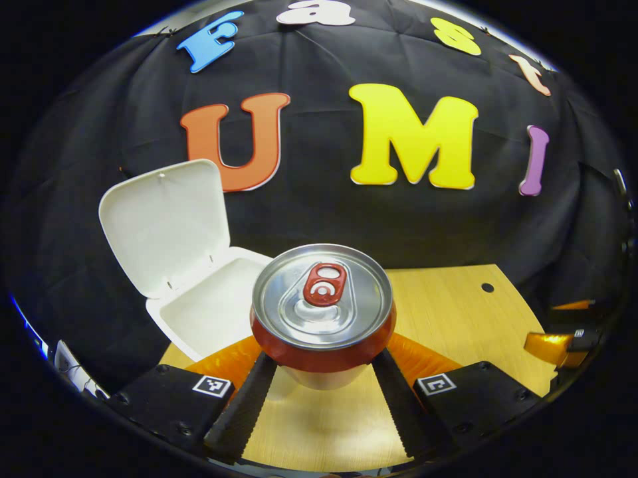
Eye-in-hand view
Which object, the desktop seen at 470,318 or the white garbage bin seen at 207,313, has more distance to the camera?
The desktop
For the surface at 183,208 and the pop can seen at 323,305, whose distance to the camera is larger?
The surface at 183,208
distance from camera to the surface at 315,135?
~42.4 cm
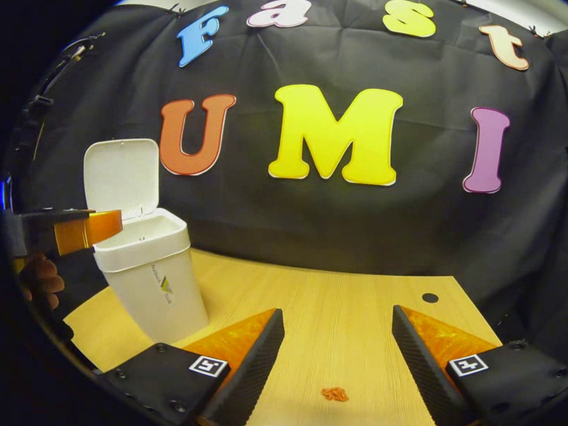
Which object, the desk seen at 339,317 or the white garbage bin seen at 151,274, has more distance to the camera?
The desk
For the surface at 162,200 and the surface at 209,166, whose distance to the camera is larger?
The surface at 162,200
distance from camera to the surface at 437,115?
~49.9 cm
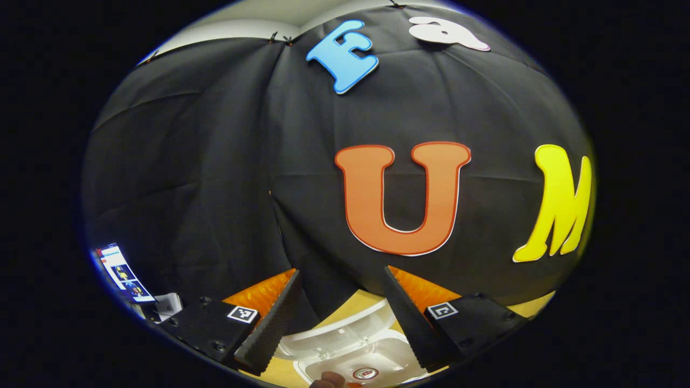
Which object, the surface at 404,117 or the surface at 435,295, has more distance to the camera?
The surface at 404,117
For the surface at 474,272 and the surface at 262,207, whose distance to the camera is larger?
The surface at 262,207
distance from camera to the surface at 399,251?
~34.4 cm
